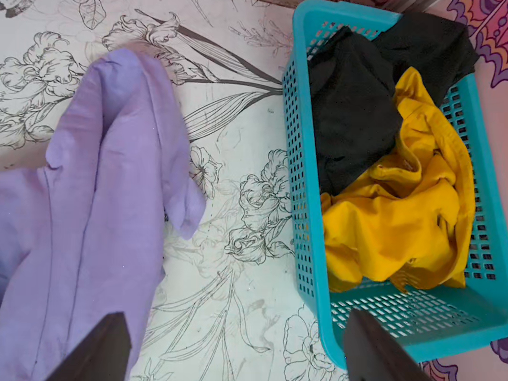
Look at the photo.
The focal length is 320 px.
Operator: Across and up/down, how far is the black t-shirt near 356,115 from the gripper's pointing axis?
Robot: In the tool frame, pointing the fingers straight at the black t-shirt near 356,115 calls for a shift of 5.2 inches to the right and 1.6 inches down.
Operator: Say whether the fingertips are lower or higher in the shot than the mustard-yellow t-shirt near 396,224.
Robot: In the shot, the fingertips appear lower than the mustard-yellow t-shirt near 396,224.
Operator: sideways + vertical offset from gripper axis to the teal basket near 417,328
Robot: The alignment correction needed for the teal basket near 417,328 in gripper coordinates is 7.4 inches to the right and 8.7 inches down.
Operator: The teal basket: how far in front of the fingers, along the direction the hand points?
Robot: 6.4 inches or so.
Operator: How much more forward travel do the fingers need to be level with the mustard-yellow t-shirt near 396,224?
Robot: 8.1 inches ahead.
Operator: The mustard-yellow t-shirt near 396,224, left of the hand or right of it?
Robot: Right, no doubt.
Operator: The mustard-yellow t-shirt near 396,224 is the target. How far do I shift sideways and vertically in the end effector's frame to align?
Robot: You'd move 6.4 inches to the right and 5.0 inches down.
